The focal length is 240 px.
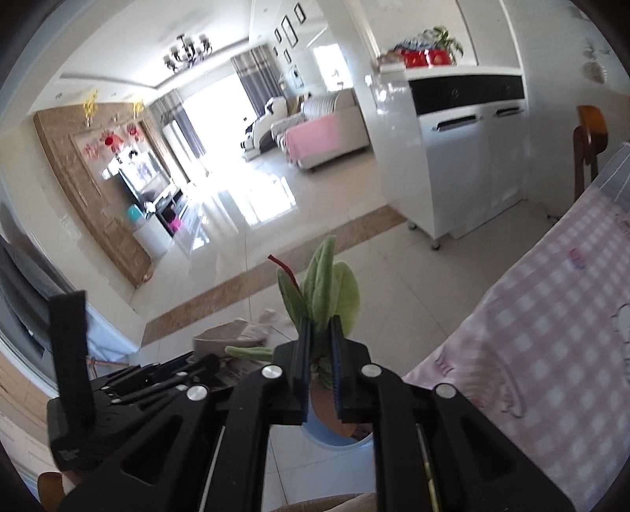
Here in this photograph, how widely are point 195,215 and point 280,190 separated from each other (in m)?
1.493

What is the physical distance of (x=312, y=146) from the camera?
2.343 meters

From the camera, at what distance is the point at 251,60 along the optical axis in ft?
12.923

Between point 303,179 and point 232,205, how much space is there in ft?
3.089

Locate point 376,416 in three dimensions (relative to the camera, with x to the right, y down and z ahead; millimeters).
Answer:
(18, 45, 60)

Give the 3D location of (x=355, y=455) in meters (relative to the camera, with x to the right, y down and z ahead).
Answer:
(0.128, 0.636, 0.615)

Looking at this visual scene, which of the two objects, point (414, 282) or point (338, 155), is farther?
point (338, 155)

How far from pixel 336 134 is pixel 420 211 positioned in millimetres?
1659

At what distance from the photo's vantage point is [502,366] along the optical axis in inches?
4.54

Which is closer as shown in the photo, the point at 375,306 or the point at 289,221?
the point at 375,306

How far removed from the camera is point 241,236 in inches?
79.75

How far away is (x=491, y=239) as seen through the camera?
104.5 cm

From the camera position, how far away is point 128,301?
2029 millimetres

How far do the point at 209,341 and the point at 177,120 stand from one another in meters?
5.803

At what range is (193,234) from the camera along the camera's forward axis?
258.4cm

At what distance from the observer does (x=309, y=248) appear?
1.547m

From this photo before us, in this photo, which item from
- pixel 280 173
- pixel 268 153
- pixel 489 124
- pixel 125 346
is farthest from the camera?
pixel 268 153

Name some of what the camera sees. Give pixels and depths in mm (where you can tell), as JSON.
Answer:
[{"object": "wooden chair", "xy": [587, 138]}, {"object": "newspaper", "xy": [225, 335], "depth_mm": 211}, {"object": "pink checked cloth", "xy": [532, 335]}]
